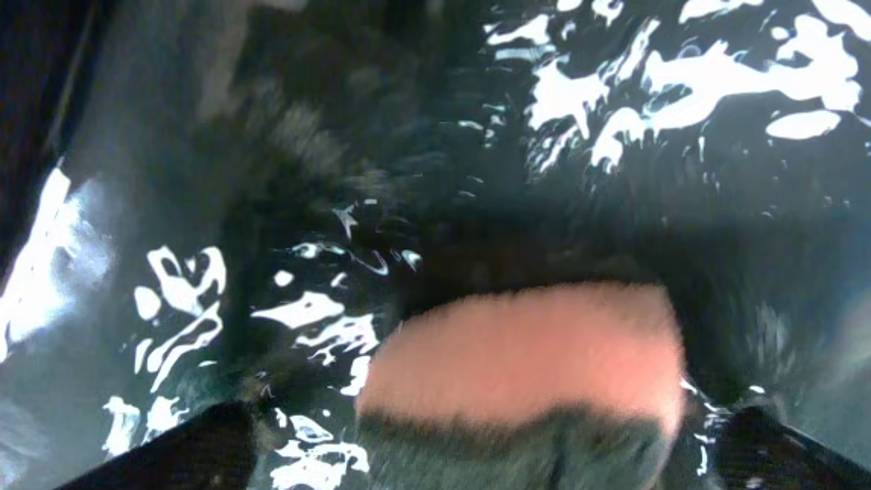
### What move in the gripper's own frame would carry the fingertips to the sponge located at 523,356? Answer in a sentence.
Using the gripper's own axes, the move from the fingertips to the sponge located at 523,356 is 0.3 inches right, 0.9 inches up and 0.4 inches back.

